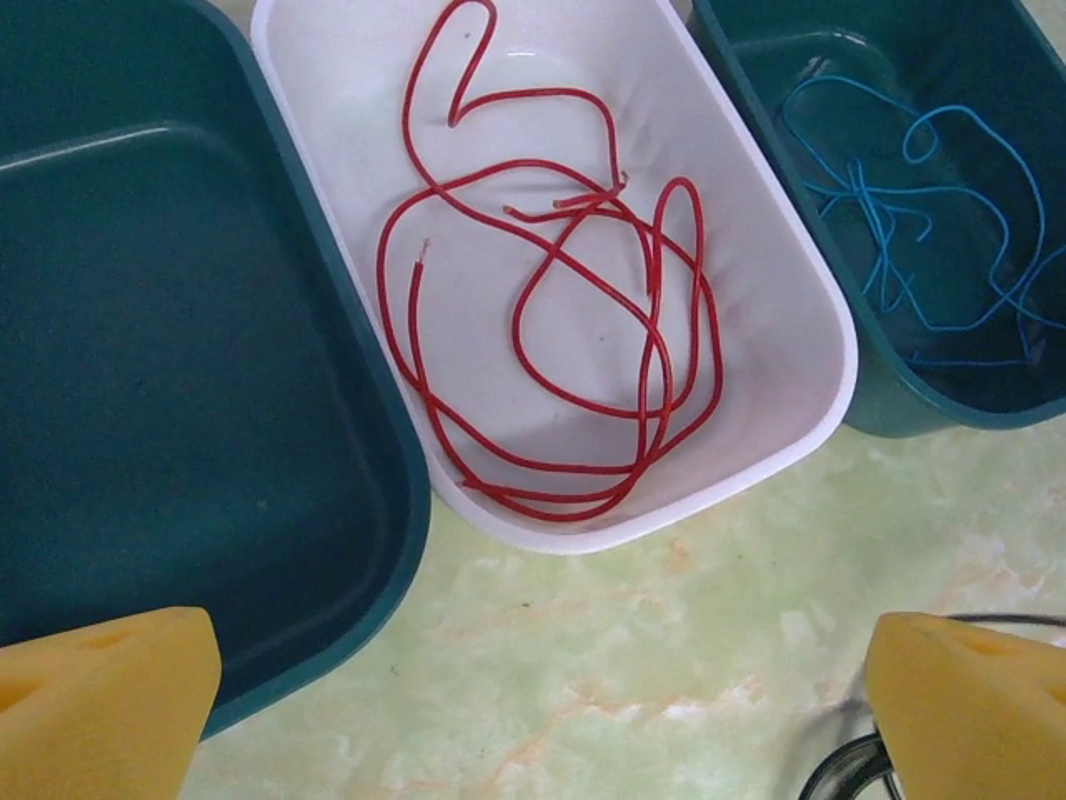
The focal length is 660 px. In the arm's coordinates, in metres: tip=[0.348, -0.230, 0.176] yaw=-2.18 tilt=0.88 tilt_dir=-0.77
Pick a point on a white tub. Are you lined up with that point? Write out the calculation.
White tub: at (333, 102)
Where the gripper would land, going straight down: (459, 625)
Offset right in the image ≈ -0.069 m
Offset up in the image ≈ 0.215 m
Image right, in the arm's axes = (cos(yaw), sin(yaw)) = (cos(-2.18), sin(-2.18)) = (-0.572, -0.820)
Image up, in the arm's axes = (-sin(yaw), cos(yaw)) = (0.820, -0.572)
Move = offset right · image right + offset up · image up = -0.069 · (-0.572, -0.820) + 0.215 · (0.820, -0.572) = (0.216, -0.066) m
Target = tip + move = (0.348, -0.230) + (0.216, -0.066) = (0.564, -0.296) m
Distance to move = √(0.216² + (-0.066)²) = 0.226 m
Lined up (within 0.02 m)? 0.226 ≥ 0.02, so no
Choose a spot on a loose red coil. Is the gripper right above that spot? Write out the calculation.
Loose red coil: at (515, 317)
Where the gripper would land, going straight down: (459, 625)
Offset right in the image ≈ 0.016 m
Offset up in the image ≈ 0.124 m
Image right, in the arm's axes = (cos(yaw), sin(yaw)) = (cos(-2.18), sin(-2.18)) = (-0.572, -0.820)
Image up, in the arm's axes = (-sin(yaw), cos(yaw)) = (0.820, -0.572)
Move = offset right · image right + offset up · image up = 0.016 · (-0.572, -0.820) + 0.124 · (0.820, -0.572) = (0.093, -0.084) m
Target = tip + move = (0.348, -0.230) + (0.093, -0.084) = (0.441, -0.314) m
Distance to move = √(0.093² + (-0.084)²) = 0.125 m
Lined up (within 0.02 m)? 0.125 ≥ 0.02, so no
